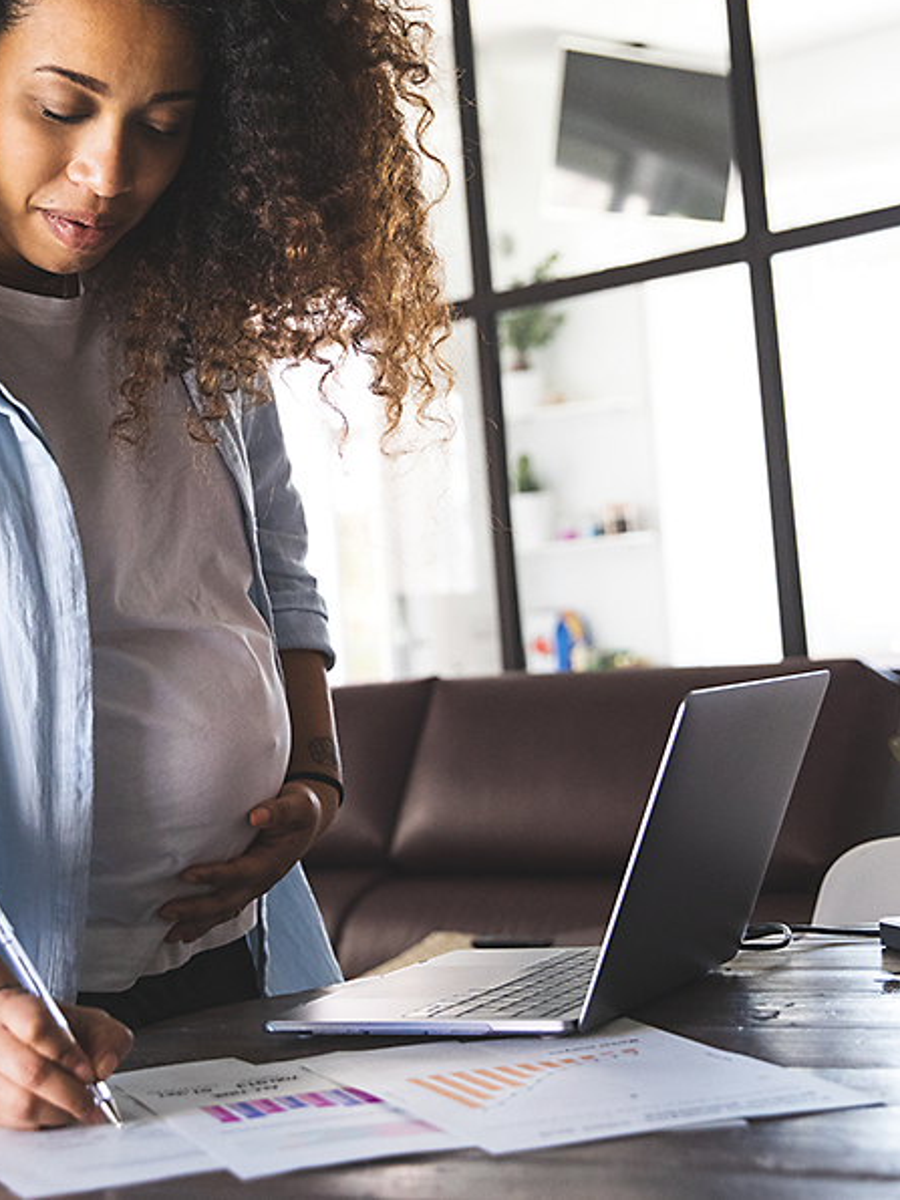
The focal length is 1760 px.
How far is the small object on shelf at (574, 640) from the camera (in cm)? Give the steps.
Endpoints: (572, 609), (573, 671)
True span: about 15.8 cm
Span in pixels = sqrt((573 - 572)^2 + (671 - 609)^2) = 62 px
Distance = focal length * true span / span in pixels = 1760 * 15.8 / 62 = 448.5 cm
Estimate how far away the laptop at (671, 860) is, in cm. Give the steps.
Endpoints: (361, 1032), (826, 670)
True span: about 35.8 cm
Span in pixels = sqrt((826 - 361)^2 + (1032 - 670)^2) = 589 px
Distance = focal length * true span / span in pixels = 1760 * 35.8 / 589 = 107.0 cm
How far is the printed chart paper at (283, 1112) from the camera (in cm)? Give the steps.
Endpoints: (111, 1079), (457, 1144)
True span: about 17.0 cm
Span in pixels = sqrt((457 - 111)^2 + (1144 - 1079)^2) = 352 px
Distance = focal length * true span / span in pixels = 1760 * 17.0 / 352 = 85.0 cm
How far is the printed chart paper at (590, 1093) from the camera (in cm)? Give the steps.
Endpoints: (307, 1061), (877, 1100)
True span: about 28.0 cm
Span in pixels = sqrt((877 - 307)^2 + (1100 - 1061)^2) = 571 px
Distance = focal length * true span / span in pixels = 1760 * 28.0 / 571 = 86.3 cm
